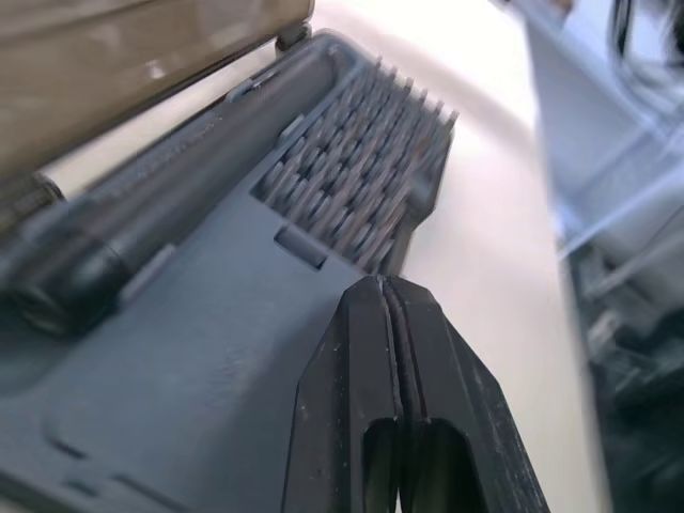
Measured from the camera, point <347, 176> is 14.4 centimeters away.
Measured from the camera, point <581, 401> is 17.2 centimeters away.
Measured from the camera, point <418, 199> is 15.6 centimeters away.
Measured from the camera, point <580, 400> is 17.2 centimeters away.
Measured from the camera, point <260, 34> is 16.9 centimeters away.
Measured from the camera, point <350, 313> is 7.5 centimeters away.
